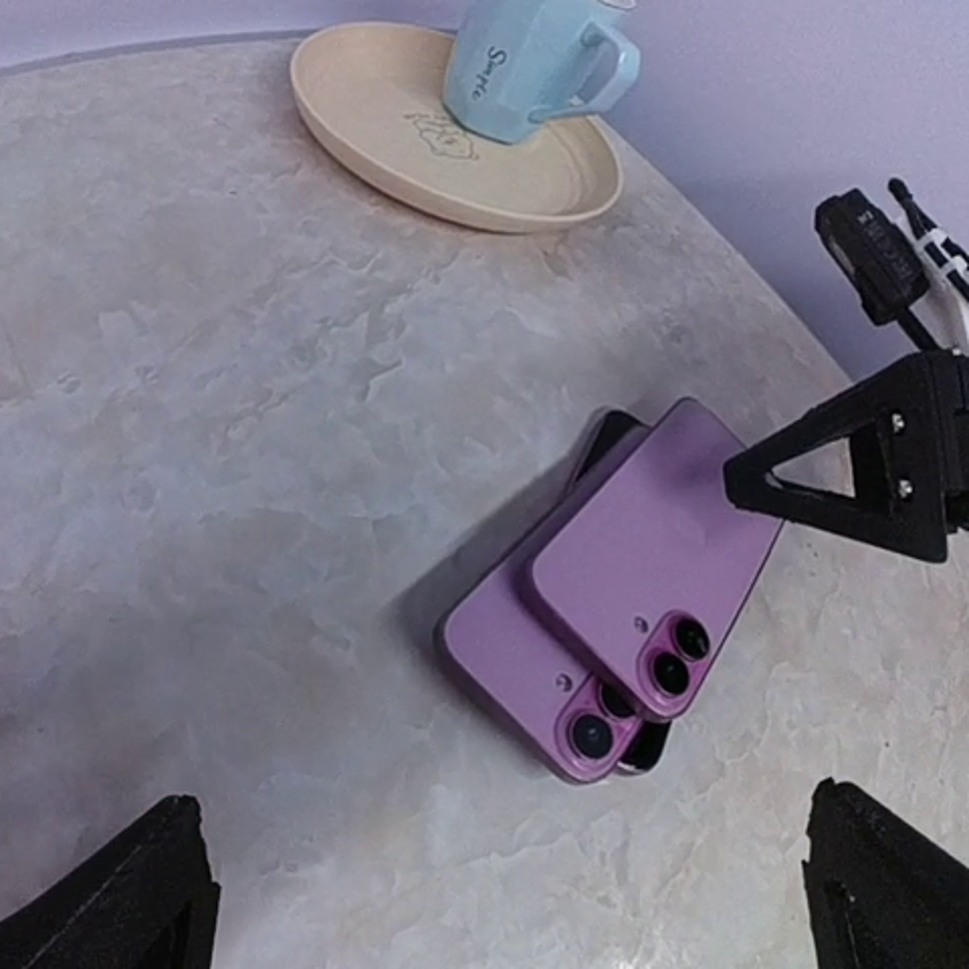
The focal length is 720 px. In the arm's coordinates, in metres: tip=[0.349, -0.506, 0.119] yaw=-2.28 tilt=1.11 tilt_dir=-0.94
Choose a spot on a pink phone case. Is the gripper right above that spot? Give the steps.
Pink phone case: pixel (493, 636)
Where the gripper would land: (345, 873)
Gap right in the image ≈ 0.037 m
Gap up in the image ≈ 0.071 m
Image right, in the arm's axes = (cos(yaw), sin(yaw)) = (cos(-2.28), sin(-2.28)) = (-0.651, -0.759)
Image up, in the arm's axes = (-sin(yaw), cos(yaw)) = (0.759, -0.651)
Move = gap right · image right + gap up · image up = 0.037 · (-0.651, -0.759) + 0.071 · (0.759, -0.651) = (0.030, -0.074) m
Target = tip + move = (0.349, -0.506) + (0.030, -0.074) = (0.379, -0.580) m
Length of the move = √(0.030² + (-0.074)²) = 0.080 m
Lined up (within 0.02 m)? 0.080 ≥ 0.02, so no
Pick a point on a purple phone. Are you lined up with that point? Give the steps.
Purple phone: pixel (647, 580)
Where the gripper would land: (345, 873)
Gap right in the image ≈ 0.089 m
Gap up in the image ≈ 0.096 m
Image right, in the arm's axes = (cos(yaw), sin(yaw)) = (cos(-2.28), sin(-2.28)) = (-0.651, -0.759)
Image up, in the arm's axes = (-sin(yaw), cos(yaw)) = (0.759, -0.651)
Move = gap right · image right + gap up · image up = 0.089 · (-0.651, -0.759) + 0.096 · (0.759, -0.651) = (0.015, -0.130) m
Target = tip + move = (0.349, -0.506) + (0.015, -0.130) = (0.364, -0.636) m
Length of the move = √(0.015² + (-0.130)²) = 0.131 m
Lined up (within 0.02 m)? 0.131 ≥ 0.02, so no
